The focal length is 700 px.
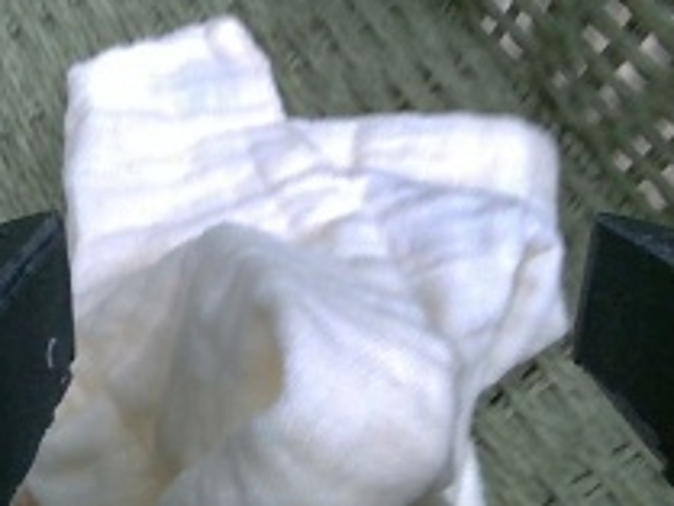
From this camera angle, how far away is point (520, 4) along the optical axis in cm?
17.3

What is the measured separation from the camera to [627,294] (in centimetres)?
9.2

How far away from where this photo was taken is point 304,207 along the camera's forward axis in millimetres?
141

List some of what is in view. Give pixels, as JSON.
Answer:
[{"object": "cloth", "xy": [291, 356]}]

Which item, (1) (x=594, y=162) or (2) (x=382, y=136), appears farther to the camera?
(1) (x=594, y=162)

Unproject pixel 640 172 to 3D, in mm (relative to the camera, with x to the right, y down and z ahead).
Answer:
(72, -20, 175)

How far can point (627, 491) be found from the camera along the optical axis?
0.18 meters

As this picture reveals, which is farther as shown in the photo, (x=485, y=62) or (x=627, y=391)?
(x=485, y=62)

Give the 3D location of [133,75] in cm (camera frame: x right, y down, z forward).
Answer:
(-4.9, -4.3, 16.3)

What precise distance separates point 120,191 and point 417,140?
0.226ft

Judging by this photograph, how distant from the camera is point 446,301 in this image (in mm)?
122

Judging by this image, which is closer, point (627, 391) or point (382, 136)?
point (627, 391)

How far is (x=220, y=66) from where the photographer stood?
16.7 cm

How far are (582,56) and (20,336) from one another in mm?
141

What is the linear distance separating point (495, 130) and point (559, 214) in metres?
0.03

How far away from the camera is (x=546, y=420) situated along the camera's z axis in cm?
17.8

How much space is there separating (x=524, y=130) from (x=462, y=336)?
0.226ft

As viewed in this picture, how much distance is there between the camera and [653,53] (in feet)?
0.50
